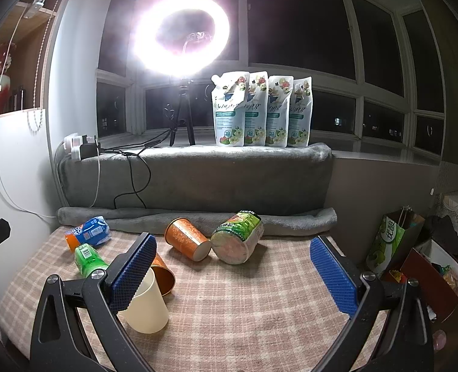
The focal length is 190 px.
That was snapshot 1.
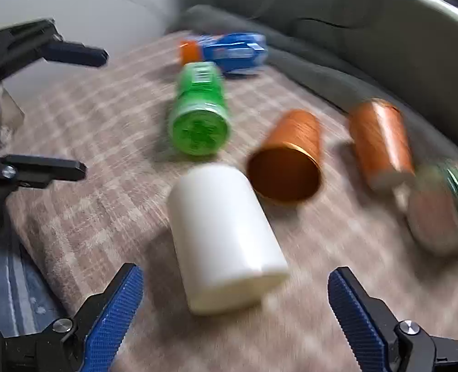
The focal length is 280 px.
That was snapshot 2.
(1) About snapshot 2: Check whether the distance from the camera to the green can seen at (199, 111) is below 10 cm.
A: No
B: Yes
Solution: A
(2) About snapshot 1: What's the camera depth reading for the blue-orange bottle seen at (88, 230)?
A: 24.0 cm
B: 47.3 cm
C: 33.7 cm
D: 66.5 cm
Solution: C
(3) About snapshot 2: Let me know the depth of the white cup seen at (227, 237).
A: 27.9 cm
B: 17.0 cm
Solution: B
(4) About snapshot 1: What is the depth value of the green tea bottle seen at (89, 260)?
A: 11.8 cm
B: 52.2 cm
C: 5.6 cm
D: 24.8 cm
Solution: D
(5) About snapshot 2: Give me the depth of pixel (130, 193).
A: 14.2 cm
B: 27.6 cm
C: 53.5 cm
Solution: B
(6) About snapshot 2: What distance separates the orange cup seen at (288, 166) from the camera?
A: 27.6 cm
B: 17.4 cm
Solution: A
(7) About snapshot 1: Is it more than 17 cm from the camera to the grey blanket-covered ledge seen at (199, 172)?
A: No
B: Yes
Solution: B
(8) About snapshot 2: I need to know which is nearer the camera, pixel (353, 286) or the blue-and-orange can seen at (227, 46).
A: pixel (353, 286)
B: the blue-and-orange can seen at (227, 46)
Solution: A
